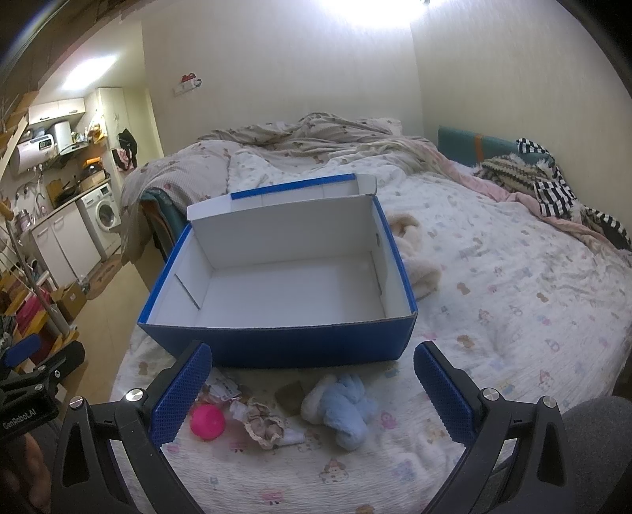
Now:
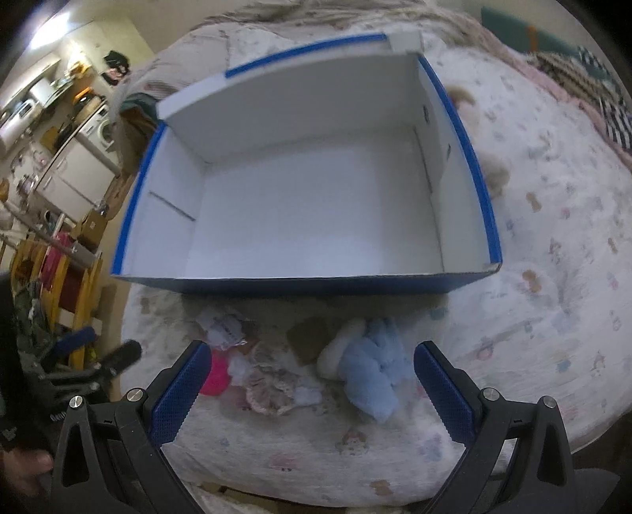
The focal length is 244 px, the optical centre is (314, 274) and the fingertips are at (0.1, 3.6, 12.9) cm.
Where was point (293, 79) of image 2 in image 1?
[283, 213]
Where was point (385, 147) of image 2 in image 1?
[348, 266]
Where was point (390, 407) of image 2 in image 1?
[364, 432]
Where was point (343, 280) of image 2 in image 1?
[315, 330]
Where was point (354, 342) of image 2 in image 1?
[329, 387]
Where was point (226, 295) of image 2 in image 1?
[225, 365]
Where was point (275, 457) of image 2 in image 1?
[263, 492]
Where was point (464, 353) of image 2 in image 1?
[416, 395]
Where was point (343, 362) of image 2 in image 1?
[322, 402]
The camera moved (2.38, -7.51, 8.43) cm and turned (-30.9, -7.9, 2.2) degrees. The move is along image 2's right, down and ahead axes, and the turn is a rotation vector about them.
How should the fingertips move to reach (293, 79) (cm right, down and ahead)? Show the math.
Same point in image 1: (283, 213)
Lens distortion: too large to triangulate
Depth ~ 20.3 cm
Right of the camera ~ -2.2 cm
Down from the camera ~ -21.3 cm
Offset = (right, down, depth) - fingertips = (-2.2, -21.3, 20.3) - (0.1, 3.6, 12.9) = (-2.3, -24.9, 7.4) cm
Between the fingers? no
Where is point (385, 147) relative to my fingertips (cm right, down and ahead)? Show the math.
Same point in image 1: (348, 266)
Lens distortion: too large to triangulate
Depth ~ 26.9 cm
Right of the camera ~ 9.0 cm
Down from the camera ~ -16.1 cm
Offset = (right, down, depth) - fingertips = (9.0, -16.1, 26.9) - (0.1, 3.6, 12.9) = (8.9, -19.7, 14.0) cm
Between the fingers? no
